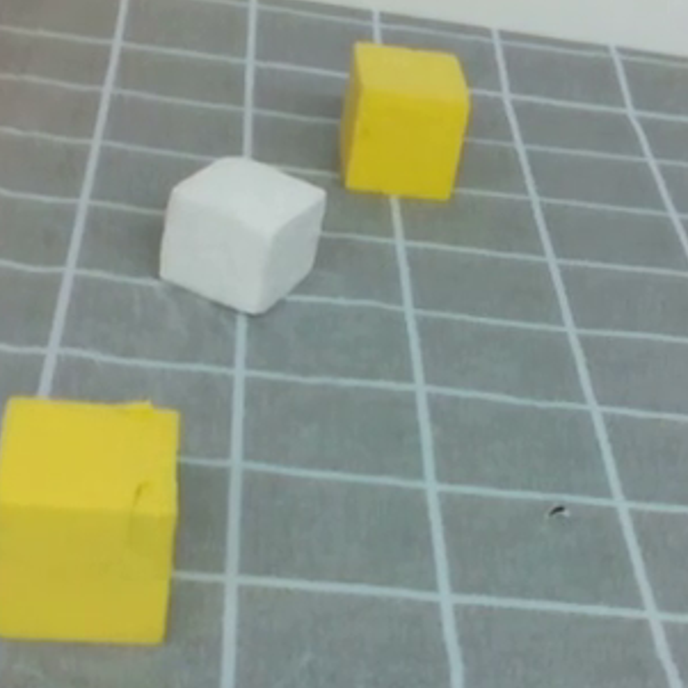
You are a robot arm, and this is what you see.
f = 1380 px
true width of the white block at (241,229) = 4.4 cm.
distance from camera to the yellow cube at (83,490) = 26.2 cm.
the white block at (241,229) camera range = 36.6 cm.
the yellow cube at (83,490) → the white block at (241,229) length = 12.8 cm.
